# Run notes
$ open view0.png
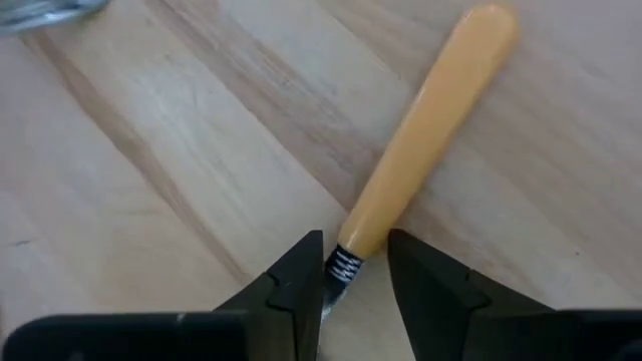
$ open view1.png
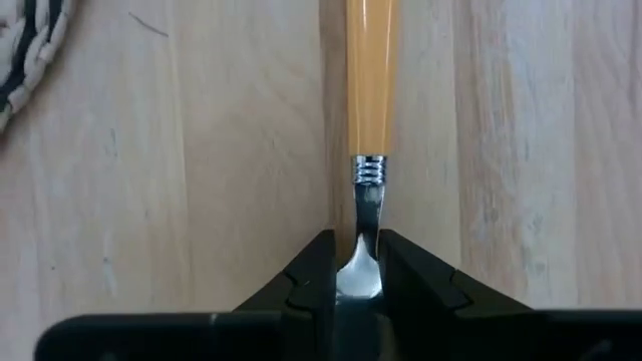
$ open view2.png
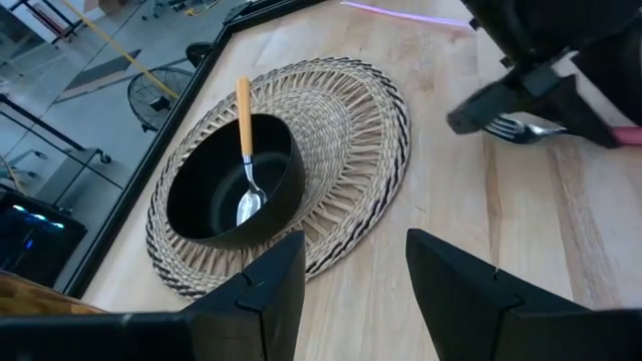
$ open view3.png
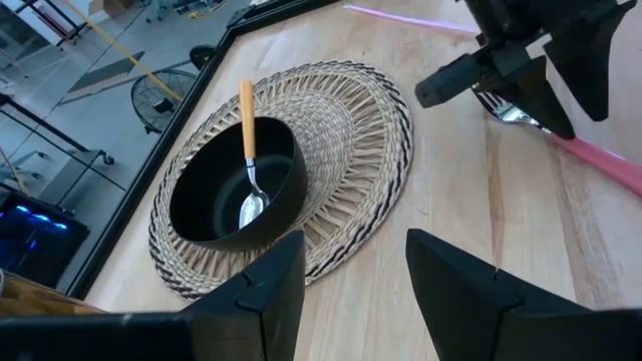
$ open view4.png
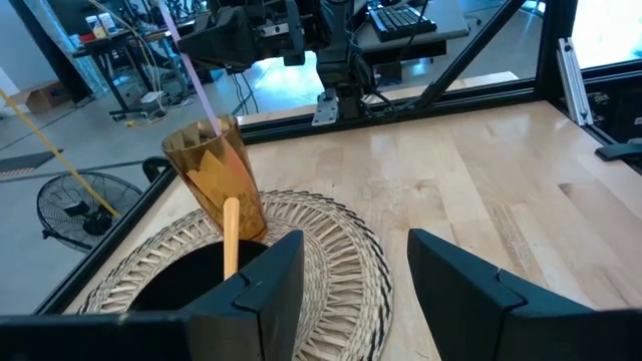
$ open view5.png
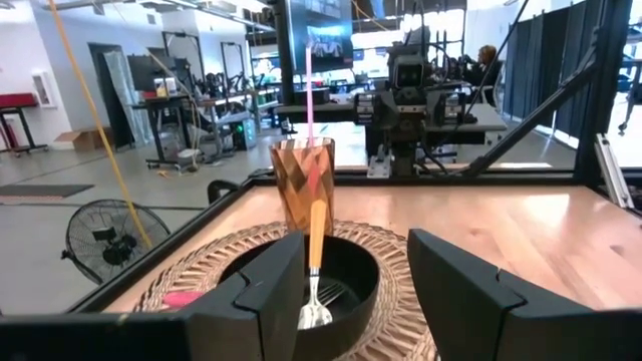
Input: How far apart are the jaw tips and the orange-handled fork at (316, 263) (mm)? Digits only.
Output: 257
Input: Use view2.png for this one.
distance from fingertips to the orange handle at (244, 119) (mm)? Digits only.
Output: 289
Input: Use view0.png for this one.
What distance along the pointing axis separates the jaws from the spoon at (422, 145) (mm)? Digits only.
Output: 6
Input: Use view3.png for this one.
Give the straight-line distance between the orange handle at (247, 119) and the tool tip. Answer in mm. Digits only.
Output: 292
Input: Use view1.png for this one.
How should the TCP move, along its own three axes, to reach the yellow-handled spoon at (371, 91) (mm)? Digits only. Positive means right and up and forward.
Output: [5, 48, 8]
